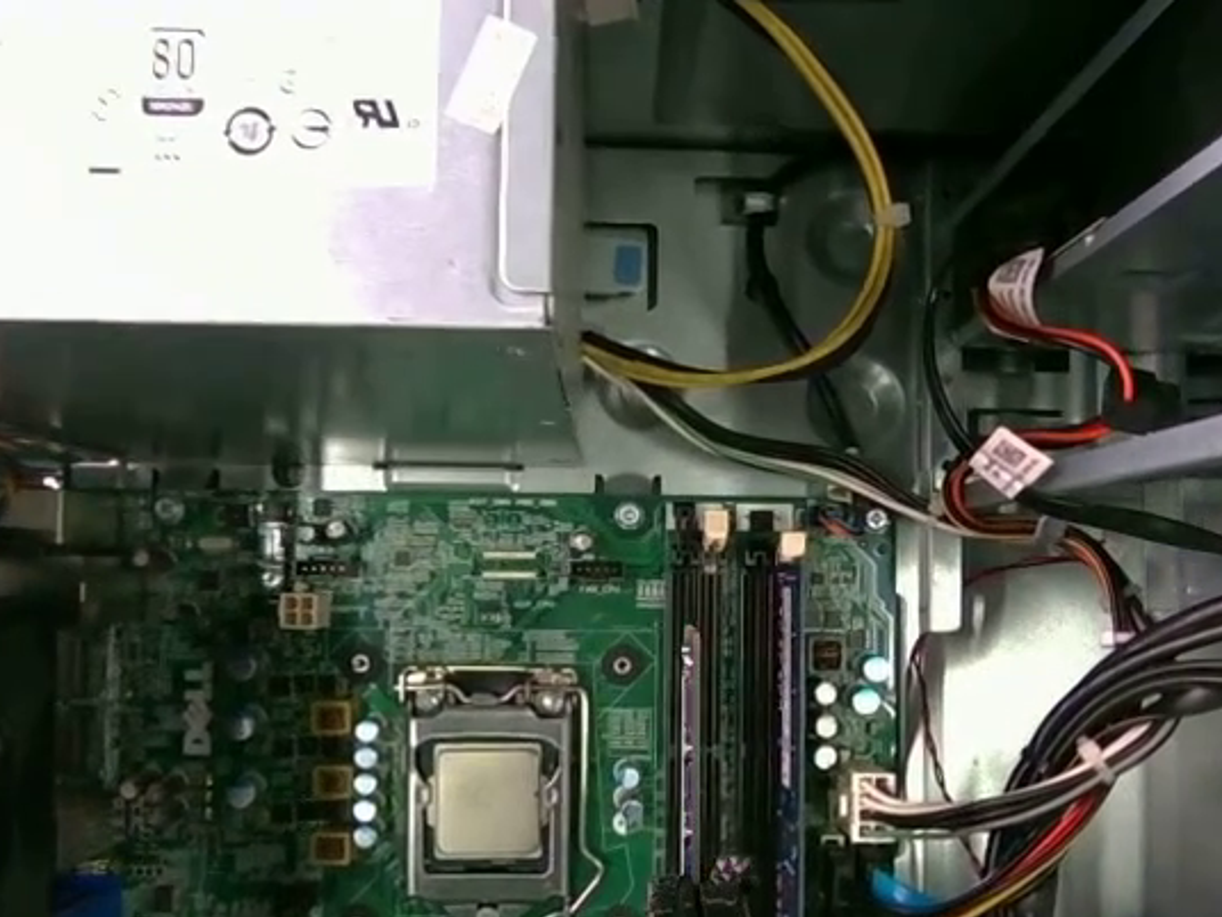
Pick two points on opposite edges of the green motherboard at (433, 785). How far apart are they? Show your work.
True span: about 20.7 cm
Edge pixels: (103, 793), (832, 776)
Span in pixels = sqrt((832 - 103)^2 + (793 - 776)^2) = 729 px
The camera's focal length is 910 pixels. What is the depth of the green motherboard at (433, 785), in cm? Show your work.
Distance from the camera = focal length * true span / span in pixels = 910 * 20.7 / 729 = 25.8 cm
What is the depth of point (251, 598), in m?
0.26
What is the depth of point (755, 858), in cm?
25.4
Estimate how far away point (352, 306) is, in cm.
12.1
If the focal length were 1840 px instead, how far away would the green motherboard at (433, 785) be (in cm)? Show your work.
Distance from the camera = focal length * true span / span in pixels = 1840 * 20.7 / 729 = 52.2 cm
